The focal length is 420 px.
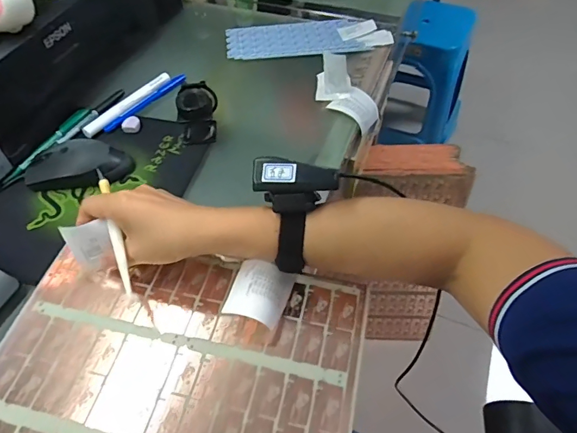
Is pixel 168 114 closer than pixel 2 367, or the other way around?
pixel 2 367

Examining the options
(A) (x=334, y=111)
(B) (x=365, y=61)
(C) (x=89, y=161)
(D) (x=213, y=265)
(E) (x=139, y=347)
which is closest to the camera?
(E) (x=139, y=347)

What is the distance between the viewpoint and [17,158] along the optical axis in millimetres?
491

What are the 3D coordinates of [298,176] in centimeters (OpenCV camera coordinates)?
(0.8, -3.2, 33.3)

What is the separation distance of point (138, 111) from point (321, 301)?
1.165 ft

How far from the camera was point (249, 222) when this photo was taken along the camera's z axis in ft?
1.126

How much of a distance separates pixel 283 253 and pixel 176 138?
0.827ft

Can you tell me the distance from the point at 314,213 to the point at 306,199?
15 millimetres

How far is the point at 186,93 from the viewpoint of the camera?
0.492m

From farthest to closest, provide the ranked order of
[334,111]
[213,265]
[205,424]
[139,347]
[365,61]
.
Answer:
1. [365,61]
2. [334,111]
3. [213,265]
4. [139,347]
5. [205,424]

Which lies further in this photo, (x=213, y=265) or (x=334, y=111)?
(x=334, y=111)

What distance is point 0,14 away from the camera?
1.384ft

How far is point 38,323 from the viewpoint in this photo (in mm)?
372

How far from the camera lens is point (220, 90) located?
607 mm

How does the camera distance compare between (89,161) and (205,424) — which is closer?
(205,424)

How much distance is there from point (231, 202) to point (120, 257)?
0.162 metres

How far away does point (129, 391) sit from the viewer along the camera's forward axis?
0.338 metres

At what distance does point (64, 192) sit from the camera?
1.554 ft

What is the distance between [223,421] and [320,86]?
0.433 meters

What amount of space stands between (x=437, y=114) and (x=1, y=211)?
1.226 m

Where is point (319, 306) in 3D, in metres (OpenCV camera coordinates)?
(0.028, 0.082, 0.383)

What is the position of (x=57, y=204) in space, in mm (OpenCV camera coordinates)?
(-255, -13, 464)

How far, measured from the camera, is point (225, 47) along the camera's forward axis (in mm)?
645
